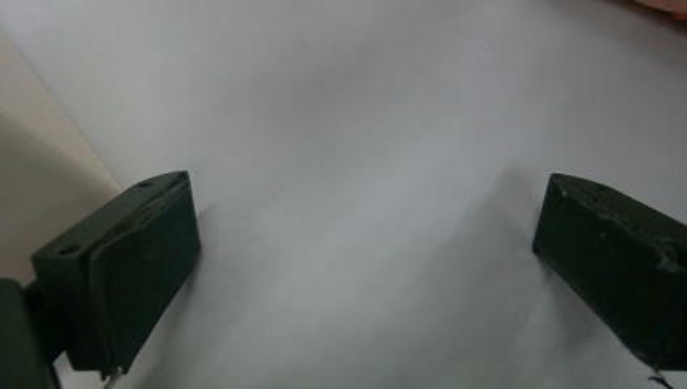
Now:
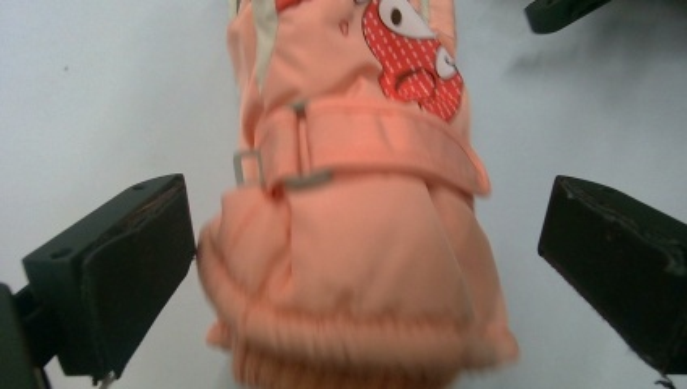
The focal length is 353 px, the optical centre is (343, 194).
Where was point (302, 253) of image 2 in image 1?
out of view
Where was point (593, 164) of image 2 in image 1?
out of view
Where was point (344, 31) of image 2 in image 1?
out of view
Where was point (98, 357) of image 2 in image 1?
on the gripper
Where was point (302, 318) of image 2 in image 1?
out of view
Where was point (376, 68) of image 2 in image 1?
out of view
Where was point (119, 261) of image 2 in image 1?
on the gripper
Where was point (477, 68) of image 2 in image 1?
out of view
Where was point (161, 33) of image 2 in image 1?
out of view
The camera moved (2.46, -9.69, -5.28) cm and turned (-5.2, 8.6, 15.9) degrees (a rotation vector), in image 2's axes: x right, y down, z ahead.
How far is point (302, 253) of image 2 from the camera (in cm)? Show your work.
Match in image 1: out of view, so can't triangulate
Depth by eye ~ 8.3 cm
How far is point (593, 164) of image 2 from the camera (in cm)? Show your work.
Match in image 1: out of view, so can't triangulate
Depth by eye ~ 20.3 cm
